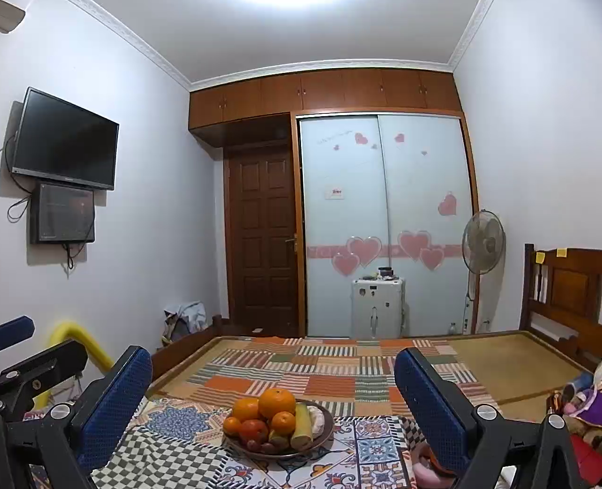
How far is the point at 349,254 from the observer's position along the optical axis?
2.351 metres

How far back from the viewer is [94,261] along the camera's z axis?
1363 millimetres

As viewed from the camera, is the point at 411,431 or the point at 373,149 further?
the point at 373,149

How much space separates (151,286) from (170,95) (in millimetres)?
1684

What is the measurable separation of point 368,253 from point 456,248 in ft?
2.524

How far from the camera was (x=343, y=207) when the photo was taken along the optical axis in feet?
7.753

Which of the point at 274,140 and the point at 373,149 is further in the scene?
the point at 274,140

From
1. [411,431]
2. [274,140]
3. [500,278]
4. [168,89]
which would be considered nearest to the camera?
[411,431]

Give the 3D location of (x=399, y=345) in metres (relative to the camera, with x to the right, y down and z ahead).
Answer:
(0.517, 0.507, 1.382)

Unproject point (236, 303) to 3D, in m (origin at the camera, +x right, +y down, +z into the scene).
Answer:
(-0.710, 0.653, 3.109)

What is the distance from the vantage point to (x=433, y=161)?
87.62 inches

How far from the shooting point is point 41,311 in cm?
94.2

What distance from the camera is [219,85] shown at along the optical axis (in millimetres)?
2491

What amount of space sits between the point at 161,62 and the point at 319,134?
152.5cm

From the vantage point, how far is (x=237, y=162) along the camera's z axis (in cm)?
313.3

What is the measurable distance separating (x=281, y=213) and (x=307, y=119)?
1034 millimetres

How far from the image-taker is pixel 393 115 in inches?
89.55

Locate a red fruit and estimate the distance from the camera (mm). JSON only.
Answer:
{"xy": [254, 429], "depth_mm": 384}
